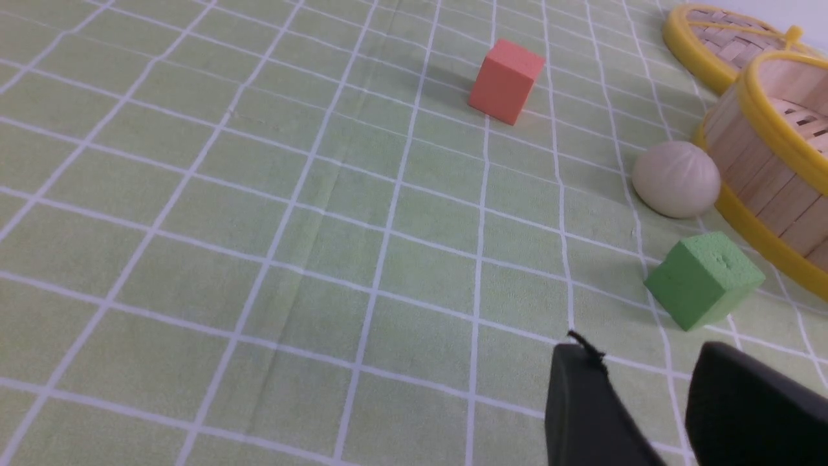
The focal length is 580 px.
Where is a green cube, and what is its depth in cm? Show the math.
Location: (705, 279)
Opposite edges: (667, 312), (737, 246)
Span in pixels = √((737 - 667)² + (312 - 246)²) = 96 px
Physical span ≈ 5.0 cm
Distance = focal length · physical span / span in pixels = 580 · 5.0 / 96 = 30.2 cm
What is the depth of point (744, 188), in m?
0.388
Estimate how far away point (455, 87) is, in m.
0.420
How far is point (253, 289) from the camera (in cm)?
25.3
